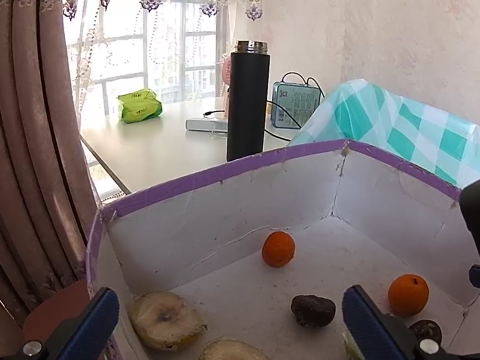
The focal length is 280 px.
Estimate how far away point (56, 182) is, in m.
0.523
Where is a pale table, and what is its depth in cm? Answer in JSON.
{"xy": [153, 142], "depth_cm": 59.4}
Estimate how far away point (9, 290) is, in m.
0.534
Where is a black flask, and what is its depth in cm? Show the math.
Position in the image: (247, 100)
Edge pixels: (228, 100), (266, 102)
Size in pixels = sqrt((266 - 228)^2 + (102 - 100)^2) = 38 px
True size ≈ 6.3 cm
Distance from the camera = focal length * true size / size in pixels = 280 * 6.3 / 38 = 46.4 cm
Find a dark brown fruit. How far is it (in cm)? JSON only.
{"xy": [313, 310], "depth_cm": 22.4}
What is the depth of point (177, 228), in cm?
24.7
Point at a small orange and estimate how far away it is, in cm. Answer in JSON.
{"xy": [278, 249], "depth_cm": 28.7}
